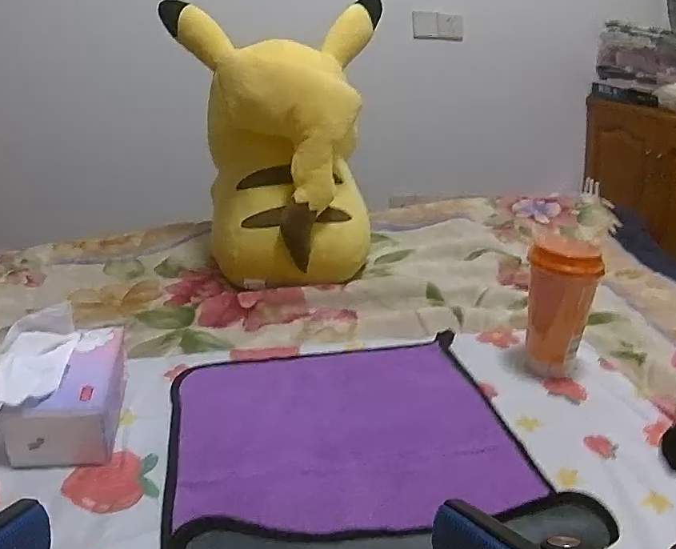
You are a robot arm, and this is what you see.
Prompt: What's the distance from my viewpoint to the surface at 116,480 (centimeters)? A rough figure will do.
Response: Roughly 43 cm.

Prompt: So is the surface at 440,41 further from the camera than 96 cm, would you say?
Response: yep

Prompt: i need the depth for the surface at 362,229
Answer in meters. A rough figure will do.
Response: It's about 0.90 m away.

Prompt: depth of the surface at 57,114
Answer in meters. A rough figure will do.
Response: It's about 1.62 m away.

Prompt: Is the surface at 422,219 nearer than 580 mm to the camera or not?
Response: nope

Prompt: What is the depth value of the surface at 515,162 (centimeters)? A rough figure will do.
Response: Roughly 203 cm from the viewpoint.

